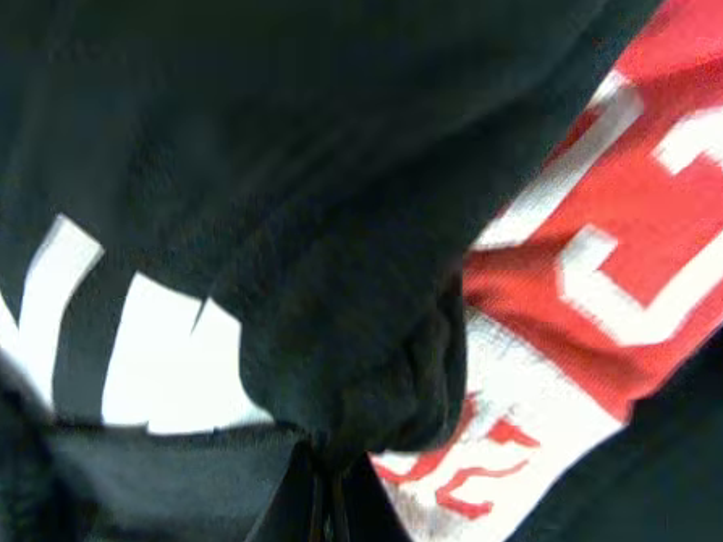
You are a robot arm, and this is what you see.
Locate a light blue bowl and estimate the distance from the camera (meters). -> not in this picture
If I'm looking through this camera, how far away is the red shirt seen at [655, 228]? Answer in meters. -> about 0.109 metres
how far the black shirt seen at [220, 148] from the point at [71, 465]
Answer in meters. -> about 0.096 metres
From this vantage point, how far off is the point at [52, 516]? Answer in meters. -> about 0.146 metres
